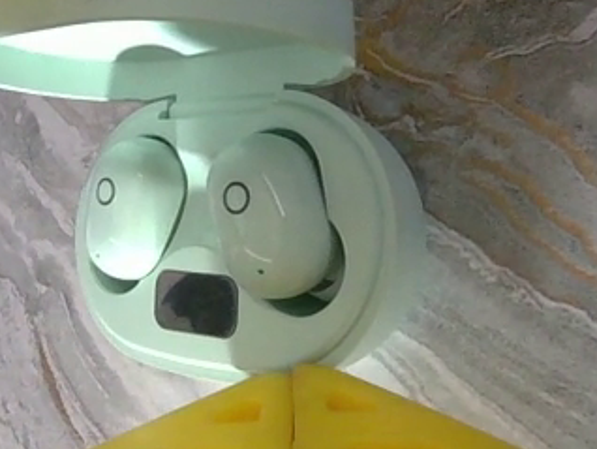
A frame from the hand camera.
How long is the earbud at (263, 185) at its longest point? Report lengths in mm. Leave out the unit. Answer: 21
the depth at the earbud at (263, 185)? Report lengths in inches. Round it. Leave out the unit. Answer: 4
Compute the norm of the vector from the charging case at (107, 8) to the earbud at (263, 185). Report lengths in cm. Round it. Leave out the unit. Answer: 3
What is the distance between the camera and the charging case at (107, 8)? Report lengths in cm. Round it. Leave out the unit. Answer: 8
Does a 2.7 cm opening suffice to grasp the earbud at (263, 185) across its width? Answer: yes
